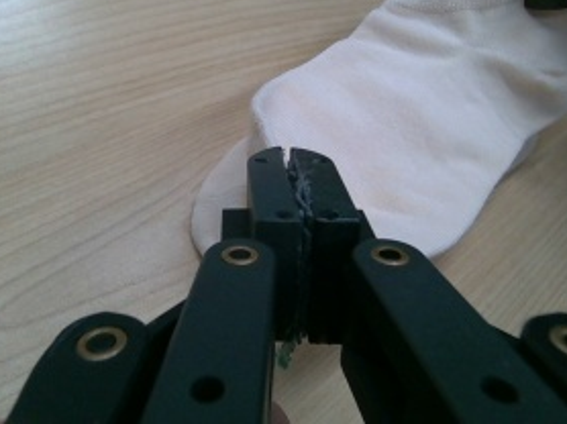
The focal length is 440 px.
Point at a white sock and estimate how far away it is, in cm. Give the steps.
Position in the image: (421, 102)
Endpoints: (326, 52), (462, 230)
Size in the image = sqrt((462 - 326)^2 + (230 - 52)^2) = 224 px
Physical size ≈ 9.0 cm
Distance from the camera = focal length * physical size / size in the image = 440 * 9.0 / 224 = 17.7 cm
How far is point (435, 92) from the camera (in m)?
0.185
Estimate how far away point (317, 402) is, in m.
0.122
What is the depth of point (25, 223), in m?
0.126
